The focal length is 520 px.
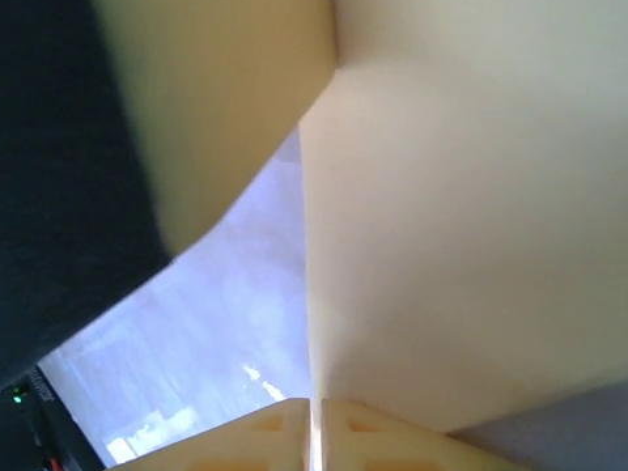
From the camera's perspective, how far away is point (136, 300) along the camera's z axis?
0.553 ft

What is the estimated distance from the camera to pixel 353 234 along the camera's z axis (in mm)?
82

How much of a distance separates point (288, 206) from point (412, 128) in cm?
3.2

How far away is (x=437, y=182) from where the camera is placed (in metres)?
0.067

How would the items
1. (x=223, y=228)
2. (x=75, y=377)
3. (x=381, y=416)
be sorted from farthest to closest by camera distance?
(x=75, y=377)
(x=223, y=228)
(x=381, y=416)

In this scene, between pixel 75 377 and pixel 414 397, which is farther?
pixel 75 377

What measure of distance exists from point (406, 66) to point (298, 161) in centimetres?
2.8

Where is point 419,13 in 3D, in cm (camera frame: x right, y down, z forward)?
(1.3, -2.7, 6.2)

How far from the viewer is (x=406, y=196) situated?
0.072m

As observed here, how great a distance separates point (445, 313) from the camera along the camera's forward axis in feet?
0.238

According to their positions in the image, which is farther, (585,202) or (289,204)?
(289,204)

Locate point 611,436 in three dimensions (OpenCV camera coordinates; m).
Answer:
(0.035, 0.023, 0.060)

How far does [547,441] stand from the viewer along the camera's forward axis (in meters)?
0.066

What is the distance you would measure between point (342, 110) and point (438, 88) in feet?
0.057

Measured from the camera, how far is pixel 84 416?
0.956ft

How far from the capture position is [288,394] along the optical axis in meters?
0.115

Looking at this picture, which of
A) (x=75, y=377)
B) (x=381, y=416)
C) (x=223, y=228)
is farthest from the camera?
(x=75, y=377)

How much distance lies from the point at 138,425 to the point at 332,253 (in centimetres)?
16.7

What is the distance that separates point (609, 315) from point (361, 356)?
0.043 meters

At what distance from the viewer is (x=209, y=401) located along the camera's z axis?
0.148 meters

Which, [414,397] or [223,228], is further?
[223,228]

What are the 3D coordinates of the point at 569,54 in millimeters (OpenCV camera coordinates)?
(26, -18, 51)

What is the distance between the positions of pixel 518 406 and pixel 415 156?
36 millimetres
